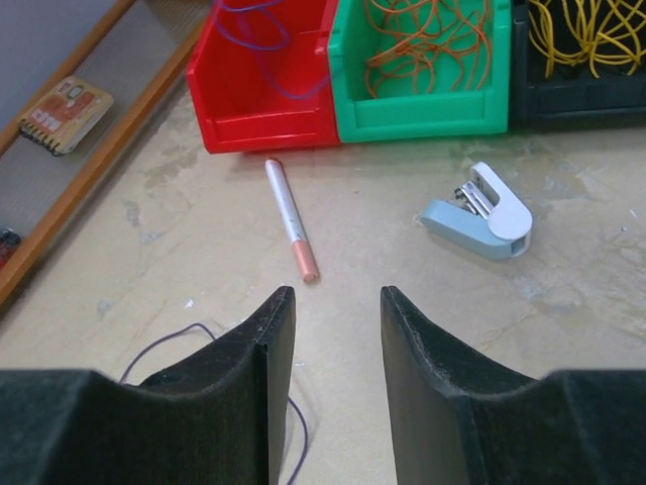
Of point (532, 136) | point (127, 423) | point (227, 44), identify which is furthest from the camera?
point (227, 44)

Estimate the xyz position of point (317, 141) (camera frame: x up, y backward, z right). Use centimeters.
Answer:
(7.8, -34.3, -0.4)

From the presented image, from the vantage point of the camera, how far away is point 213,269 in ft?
1.164

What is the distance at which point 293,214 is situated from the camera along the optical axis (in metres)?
0.344

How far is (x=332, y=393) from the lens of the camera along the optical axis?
277mm

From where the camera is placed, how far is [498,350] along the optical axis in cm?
25.6

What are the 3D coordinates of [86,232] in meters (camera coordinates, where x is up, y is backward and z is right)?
(0.009, -0.425, -0.225)

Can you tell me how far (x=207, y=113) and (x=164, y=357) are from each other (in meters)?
0.196

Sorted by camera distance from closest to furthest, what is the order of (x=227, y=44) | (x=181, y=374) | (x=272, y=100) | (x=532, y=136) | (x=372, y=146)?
(x=181, y=374) → (x=532, y=136) → (x=372, y=146) → (x=227, y=44) → (x=272, y=100)

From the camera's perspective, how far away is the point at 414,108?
0.307m

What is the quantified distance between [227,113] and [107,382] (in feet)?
1.241

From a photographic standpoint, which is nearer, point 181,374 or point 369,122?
point 181,374

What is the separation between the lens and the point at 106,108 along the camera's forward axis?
0.473 meters

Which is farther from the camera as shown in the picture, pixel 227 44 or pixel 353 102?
pixel 227 44

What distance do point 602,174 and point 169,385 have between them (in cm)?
30.9

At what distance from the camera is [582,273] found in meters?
0.260

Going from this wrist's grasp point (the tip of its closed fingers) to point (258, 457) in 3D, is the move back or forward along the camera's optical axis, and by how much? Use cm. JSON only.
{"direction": "back", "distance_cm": 6.7}

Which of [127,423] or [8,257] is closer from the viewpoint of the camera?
[127,423]

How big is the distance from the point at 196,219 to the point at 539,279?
0.276 metres

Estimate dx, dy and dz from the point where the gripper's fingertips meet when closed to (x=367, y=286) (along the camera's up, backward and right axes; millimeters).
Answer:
(-13, -154, 27)

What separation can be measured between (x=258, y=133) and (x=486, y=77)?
7.36 inches

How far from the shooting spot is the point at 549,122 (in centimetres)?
28.5

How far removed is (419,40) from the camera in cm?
38.6

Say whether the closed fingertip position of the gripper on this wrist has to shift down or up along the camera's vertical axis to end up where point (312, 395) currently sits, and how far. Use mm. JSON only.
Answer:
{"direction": "down", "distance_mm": 81}

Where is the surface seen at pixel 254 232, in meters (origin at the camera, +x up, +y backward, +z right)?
(0.008, -0.358, -0.055)

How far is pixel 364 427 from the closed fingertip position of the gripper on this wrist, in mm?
148

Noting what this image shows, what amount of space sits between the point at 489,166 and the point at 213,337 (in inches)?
9.37
